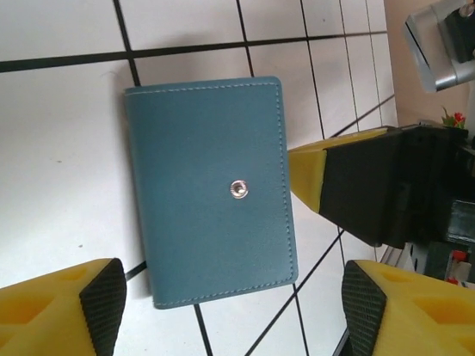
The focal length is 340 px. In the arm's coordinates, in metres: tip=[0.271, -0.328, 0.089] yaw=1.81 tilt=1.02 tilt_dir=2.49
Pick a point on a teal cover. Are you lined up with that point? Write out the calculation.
Teal cover: at (205, 136)
Where the gripper would land if it went straight down: (84, 244)
Error right in the picture: about 0.039 m
Error up in the picture: about 0.048 m
Picture right, in the arm's axes = (cos(yaw), sin(yaw)) = (cos(1.81), sin(1.81)) = (-0.237, 0.972)
Picture up, in the arm's axes = (-sin(yaw), cos(yaw)) = (-0.972, -0.237)
Move = error right * picture right + error up * picture up = 0.039 * (-0.237, 0.972) + 0.048 * (-0.972, -0.237) = (-0.056, 0.027) m
New position = tip + move = (0.271, -0.328) + (-0.056, 0.027) = (0.215, -0.301) m
Distance to move = sqrt((-0.056)^2 + 0.027^2) = 0.062 m
Lined up (within 0.02 m)? 0.062 >= 0.02, so no
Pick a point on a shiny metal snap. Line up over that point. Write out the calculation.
Shiny metal snap: at (239, 187)
Where the gripper would land if it went straight down: (84, 244)
Error right in the picture: about 0.057 m
Error up in the picture: about 0.024 m
Picture right, in the arm's axes = (cos(yaw), sin(yaw)) = (cos(1.81), sin(1.81)) = (-0.237, 0.972)
Picture up, in the arm's axes = (-sin(yaw), cos(yaw)) = (-0.972, -0.237)
Move = error right * picture right + error up * picture up = 0.057 * (-0.237, 0.972) + 0.024 * (-0.972, -0.237) = (-0.037, 0.050) m
New position = tip + move = (0.271, -0.328) + (-0.037, 0.050) = (0.234, -0.278) m
Distance to move = sqrt((-0.037)^2 + 0.050^2) = 0.062 m
Lined up already (within 0.02 m)? 0.062 >= 0.02, so no
